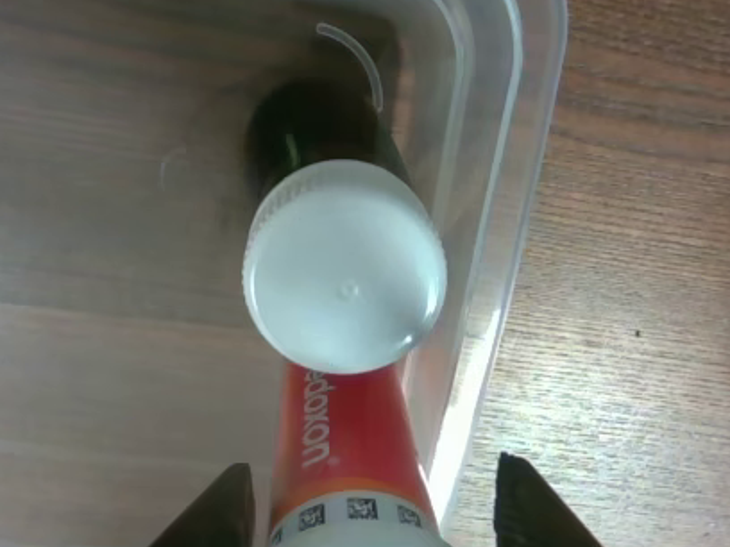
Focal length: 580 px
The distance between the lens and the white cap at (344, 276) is 80mm.
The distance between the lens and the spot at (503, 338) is 218mm.
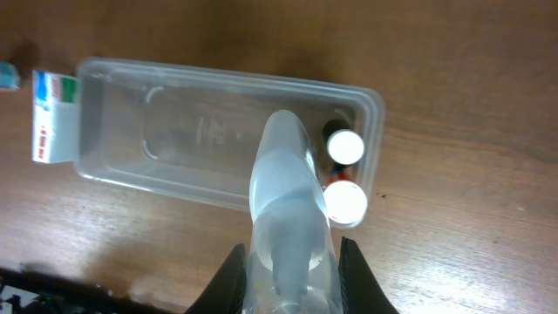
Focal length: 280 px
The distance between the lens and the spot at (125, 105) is 406mm.
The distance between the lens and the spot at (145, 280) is 431mm.
